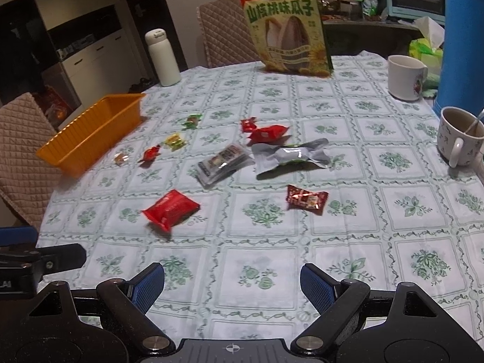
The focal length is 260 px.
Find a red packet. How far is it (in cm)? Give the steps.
Position in the image: (173, 206)
Edge pixels: (154, 222), (186, 196)
Apparent size = √((186 - 154)² + (222 - 196)²) = 41 px
Actual size ≈ 5.6 cm
Distance = focal length × actual size / apparent size = 260 × 5.6 / 41 = 35.5 cm
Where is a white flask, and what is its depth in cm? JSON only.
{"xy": [159, 48], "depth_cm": 64.6}
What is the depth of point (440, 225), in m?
0.248
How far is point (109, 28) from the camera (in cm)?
232.0
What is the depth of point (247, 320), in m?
0.242
